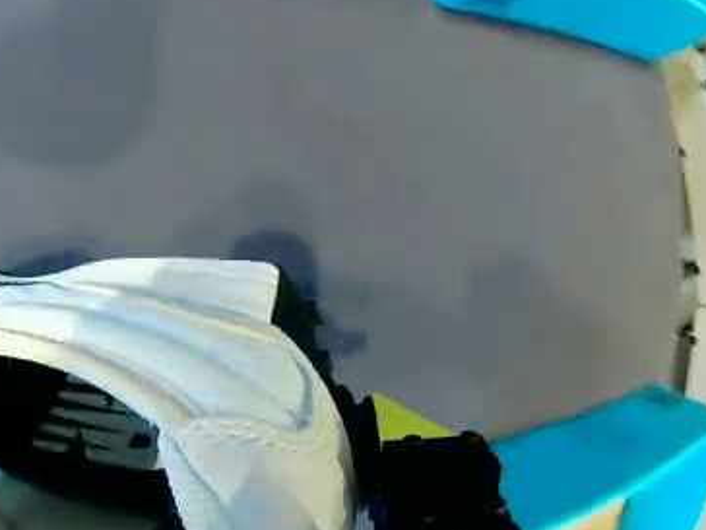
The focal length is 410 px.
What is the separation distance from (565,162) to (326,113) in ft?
0.751

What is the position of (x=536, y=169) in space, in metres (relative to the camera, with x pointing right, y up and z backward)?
(0.167, 0.085, -0.338)

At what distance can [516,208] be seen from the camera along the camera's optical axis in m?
0.337

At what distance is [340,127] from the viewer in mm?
301

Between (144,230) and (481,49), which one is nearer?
(144,230)

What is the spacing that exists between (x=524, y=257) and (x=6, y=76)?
50.1 centimetres

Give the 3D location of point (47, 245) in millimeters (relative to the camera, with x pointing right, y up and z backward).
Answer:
(-246, 13, -263)

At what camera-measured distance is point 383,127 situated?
1.009ft

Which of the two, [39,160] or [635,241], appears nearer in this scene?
[39,160]

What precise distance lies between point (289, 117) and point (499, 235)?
0.199 m

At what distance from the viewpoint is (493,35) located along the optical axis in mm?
320

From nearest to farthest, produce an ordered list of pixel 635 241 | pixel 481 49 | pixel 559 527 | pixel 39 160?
pixel 559 527 → pixel 39 160 → pixel 481 49 → pixel 635 241

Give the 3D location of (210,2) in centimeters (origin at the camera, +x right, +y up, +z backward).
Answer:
(-11.6, 21.5, -27.1)

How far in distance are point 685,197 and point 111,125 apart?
636mm

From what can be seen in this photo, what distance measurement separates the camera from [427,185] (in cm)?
31.9

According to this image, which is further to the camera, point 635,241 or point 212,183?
point 635,241

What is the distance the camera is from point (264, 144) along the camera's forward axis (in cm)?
29.2

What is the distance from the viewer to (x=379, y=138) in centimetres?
30.8

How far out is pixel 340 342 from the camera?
1.038ft

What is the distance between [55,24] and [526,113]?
0.439 m

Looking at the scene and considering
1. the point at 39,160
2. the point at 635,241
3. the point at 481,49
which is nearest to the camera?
the point at 39,160

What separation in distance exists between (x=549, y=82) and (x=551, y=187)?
0.104m

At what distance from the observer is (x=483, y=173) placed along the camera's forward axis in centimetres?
32.7
